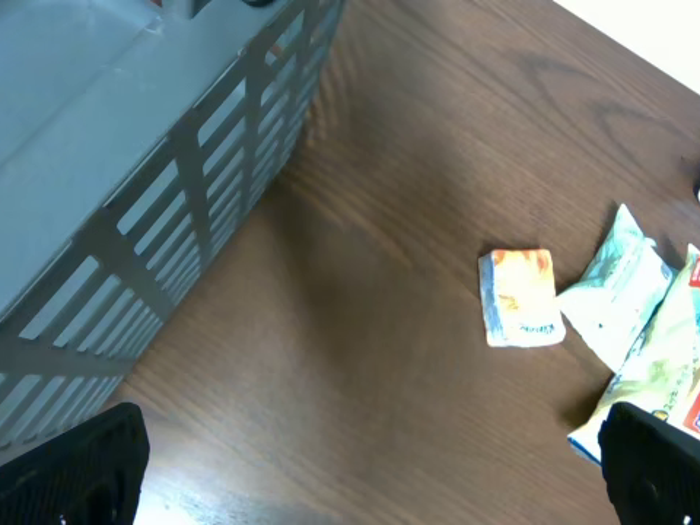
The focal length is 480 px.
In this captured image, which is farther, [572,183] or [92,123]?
[572,183]

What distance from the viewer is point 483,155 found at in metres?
0.422

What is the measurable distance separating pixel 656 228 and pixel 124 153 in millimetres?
478

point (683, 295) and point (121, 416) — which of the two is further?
point (683, 295)

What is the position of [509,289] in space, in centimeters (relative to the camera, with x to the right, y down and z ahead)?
(12.4, 2.1, 36.1)

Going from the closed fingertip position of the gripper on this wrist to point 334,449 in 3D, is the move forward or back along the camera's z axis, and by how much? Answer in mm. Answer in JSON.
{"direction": "forward", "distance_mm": 236}

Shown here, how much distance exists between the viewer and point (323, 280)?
1.194 ft

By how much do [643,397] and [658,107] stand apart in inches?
12.38

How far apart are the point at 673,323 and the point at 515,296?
124 millimetres

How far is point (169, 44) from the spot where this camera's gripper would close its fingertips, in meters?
0.084

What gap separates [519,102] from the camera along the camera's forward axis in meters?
0.447

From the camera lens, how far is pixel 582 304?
370 mm

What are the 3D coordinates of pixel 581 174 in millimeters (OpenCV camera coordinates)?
(218, -83, 436)

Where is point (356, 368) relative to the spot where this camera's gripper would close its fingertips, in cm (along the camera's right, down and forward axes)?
(0.2, 4.4, 25.4)

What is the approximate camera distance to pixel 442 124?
424 millimetres

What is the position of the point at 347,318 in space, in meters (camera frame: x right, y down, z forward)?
(-0.001, 0.042, 0.359)

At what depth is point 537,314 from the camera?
1.172ft

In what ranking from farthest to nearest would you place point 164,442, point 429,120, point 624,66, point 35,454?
point 624,66
point 429,120
point 164,442
point 35,454

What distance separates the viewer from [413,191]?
399 mm

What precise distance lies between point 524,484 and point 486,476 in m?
0.031

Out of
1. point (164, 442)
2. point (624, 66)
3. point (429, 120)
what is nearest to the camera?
point (164, 442)

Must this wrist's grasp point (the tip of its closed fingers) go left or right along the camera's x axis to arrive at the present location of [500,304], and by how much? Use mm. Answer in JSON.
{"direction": "right", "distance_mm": 113}

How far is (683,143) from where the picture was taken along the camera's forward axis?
469 mm

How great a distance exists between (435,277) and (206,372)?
186 mm

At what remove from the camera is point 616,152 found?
17.73 inches

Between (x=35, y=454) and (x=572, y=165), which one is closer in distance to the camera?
(x=35, y=454)

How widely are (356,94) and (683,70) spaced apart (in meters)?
0.360
